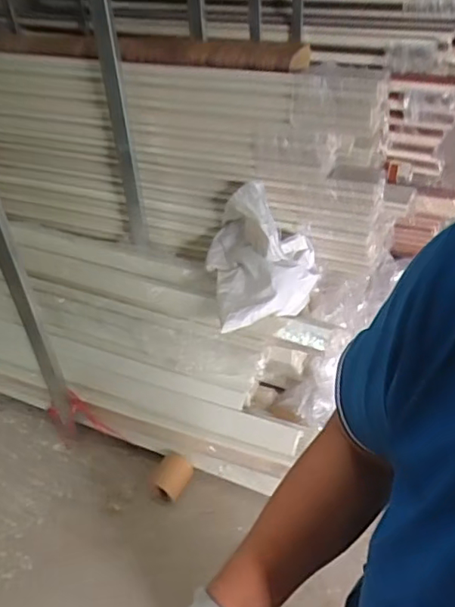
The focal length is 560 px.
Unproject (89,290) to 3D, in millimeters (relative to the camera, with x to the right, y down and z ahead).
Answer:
(-402, -37, 1659)

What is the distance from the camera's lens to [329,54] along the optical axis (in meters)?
2.112

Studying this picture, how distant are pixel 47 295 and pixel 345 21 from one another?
156.4cm

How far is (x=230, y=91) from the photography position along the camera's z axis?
1367 mm

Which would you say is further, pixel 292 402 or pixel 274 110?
pixel 292 402

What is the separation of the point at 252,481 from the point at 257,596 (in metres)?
1.053

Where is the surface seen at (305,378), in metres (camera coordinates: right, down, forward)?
(0.224, 0.215, 1.589)

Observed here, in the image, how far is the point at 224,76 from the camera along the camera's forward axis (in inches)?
51.92

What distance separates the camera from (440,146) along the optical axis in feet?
7.275

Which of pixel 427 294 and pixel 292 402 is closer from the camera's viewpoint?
pixel 427 294

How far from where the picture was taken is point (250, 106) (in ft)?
4.444

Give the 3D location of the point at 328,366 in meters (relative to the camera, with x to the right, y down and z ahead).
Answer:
(0.282, 0.177, 1.552)

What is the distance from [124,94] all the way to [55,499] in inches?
43.16

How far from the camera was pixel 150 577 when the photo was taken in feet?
4.575

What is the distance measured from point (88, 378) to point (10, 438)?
0.353 meters

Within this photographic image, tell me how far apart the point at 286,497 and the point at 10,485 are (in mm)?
1359

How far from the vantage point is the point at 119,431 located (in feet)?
5.092

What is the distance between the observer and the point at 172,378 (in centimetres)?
149.1

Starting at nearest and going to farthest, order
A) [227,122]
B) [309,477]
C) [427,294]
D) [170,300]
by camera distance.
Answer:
[427,294] → [309,477] → [227,122] → [170,300]

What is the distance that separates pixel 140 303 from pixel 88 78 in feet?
1.958

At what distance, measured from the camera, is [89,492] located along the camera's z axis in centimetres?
151.0

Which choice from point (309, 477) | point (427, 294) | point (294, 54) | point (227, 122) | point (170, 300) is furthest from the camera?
point (170, 300)
